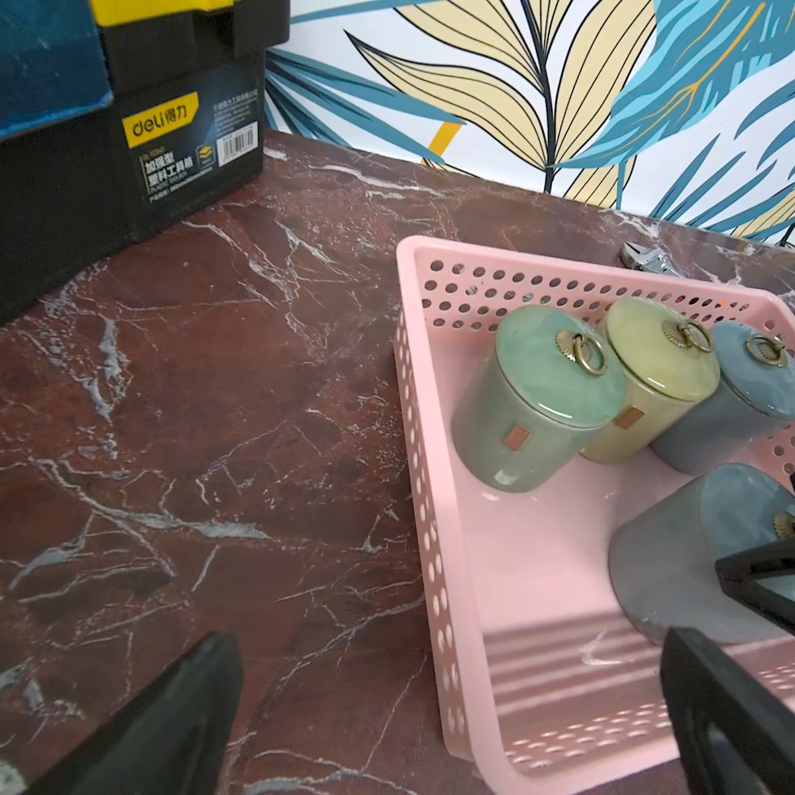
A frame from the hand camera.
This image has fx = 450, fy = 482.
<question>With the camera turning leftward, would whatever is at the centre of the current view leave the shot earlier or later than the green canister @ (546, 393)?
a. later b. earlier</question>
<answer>a. later</answer>
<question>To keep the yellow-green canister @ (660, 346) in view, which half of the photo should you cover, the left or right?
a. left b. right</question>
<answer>a. left</answer>
